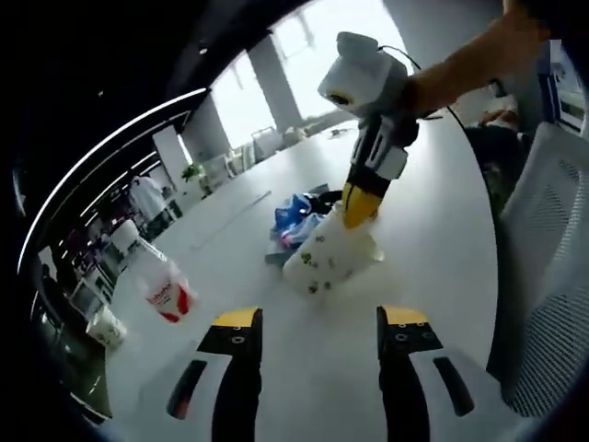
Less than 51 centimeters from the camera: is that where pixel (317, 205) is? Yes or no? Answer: yes
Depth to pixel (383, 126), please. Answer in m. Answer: Looks like 0.154 meters.
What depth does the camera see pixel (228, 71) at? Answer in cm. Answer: Close to 264.8 centimeters.
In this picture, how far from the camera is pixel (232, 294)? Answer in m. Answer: 0.264 meters, roughly.
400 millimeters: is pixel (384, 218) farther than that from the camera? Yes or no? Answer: no
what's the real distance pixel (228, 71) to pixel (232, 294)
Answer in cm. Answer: I get 426.5 centimeters.
